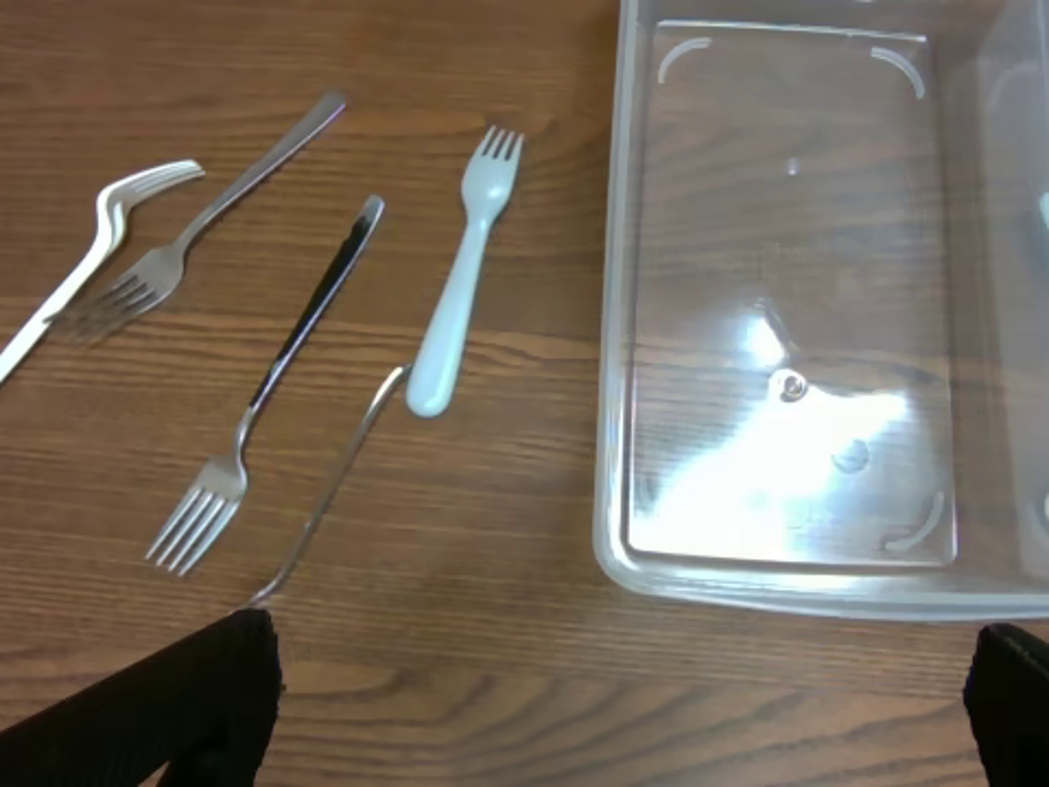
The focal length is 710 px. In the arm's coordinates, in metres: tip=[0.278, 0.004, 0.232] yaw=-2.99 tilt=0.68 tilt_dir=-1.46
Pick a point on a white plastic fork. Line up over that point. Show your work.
White plastic fork: pixel (486, 186)
Where the gripper would land: (609, 586)
Error right in the picture ≈ -0.067 m
Error up in the picture ≈ 0.199 m
Picture right, in the arm's axes = (cos(yaw), sin(yaw)) = (cos(-2.99), sin(-2.99)) = (-0.989, -0.151)
Picture up, in the arm's axes = (-sin(yaw), cos(yaw)) = (0.151, -0.989)
Move = error right · picture right + error up · picture up = -0.067 · (-0.989, -0.151) + 0.199 · (0.151, -0.989) = (0.096, -0.187) m
Target = tip + move = (0.278, 0.004) + (0.096, -0.187) = (0.374, -0.183) m
Length of the move = √(0.096² + (-0.187)²) = 0.210 m
Lined up before moving (within 0.02 m)? 0.210 ≥ 0.02, so no
